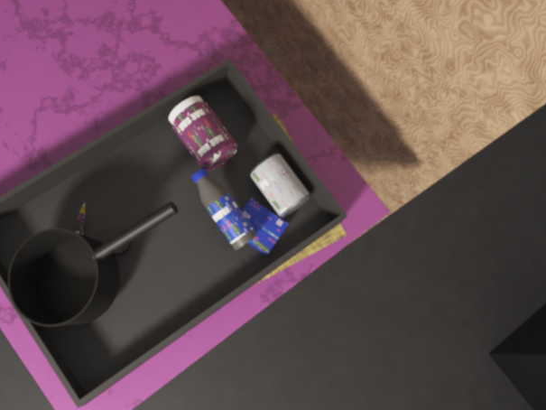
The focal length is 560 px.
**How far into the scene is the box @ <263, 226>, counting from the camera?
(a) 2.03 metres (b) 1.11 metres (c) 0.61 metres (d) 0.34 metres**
b

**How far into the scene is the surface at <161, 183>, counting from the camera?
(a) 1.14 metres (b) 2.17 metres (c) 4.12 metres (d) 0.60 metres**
a

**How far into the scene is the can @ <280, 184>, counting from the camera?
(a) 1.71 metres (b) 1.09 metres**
b

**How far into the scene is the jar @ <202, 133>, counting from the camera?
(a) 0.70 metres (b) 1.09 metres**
b

